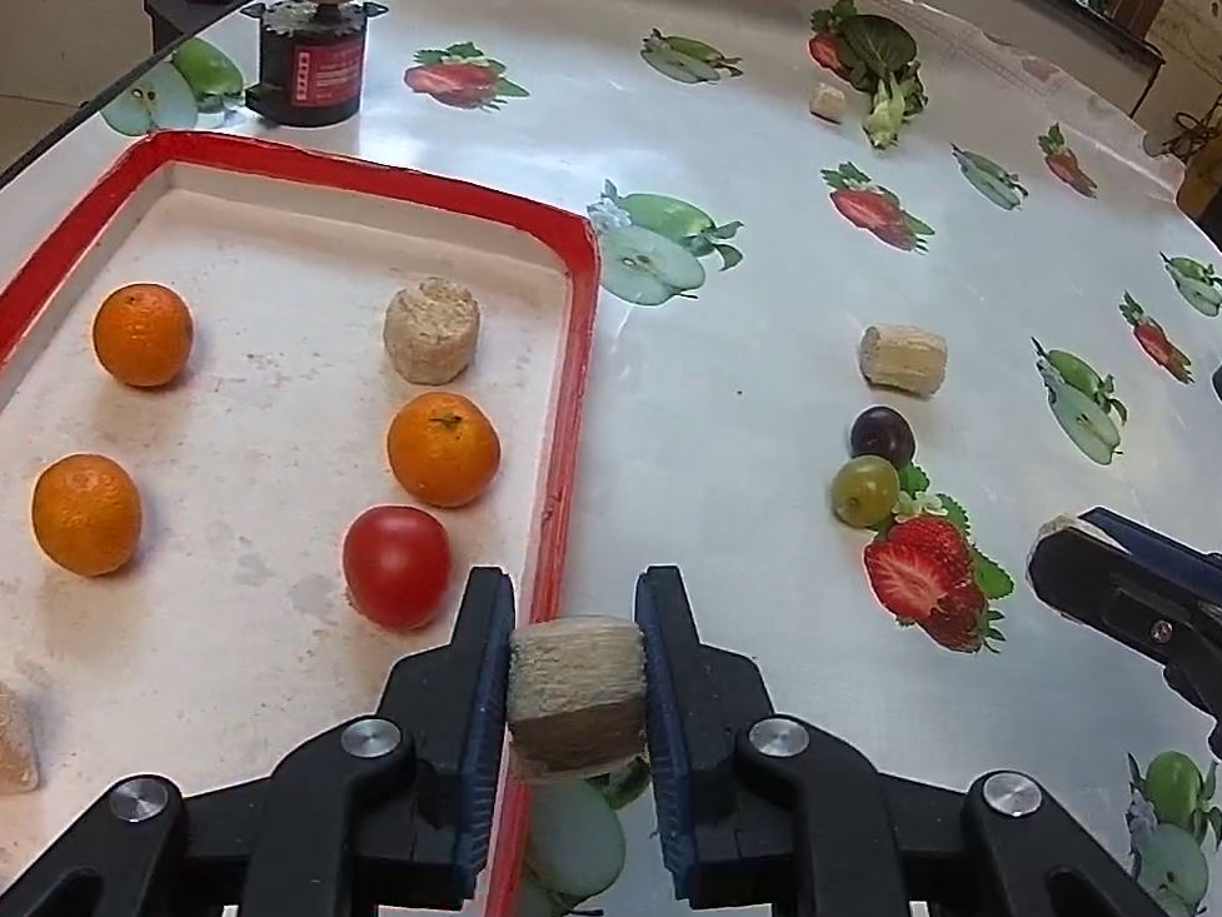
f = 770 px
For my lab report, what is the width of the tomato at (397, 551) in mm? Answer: approximately 29 mm
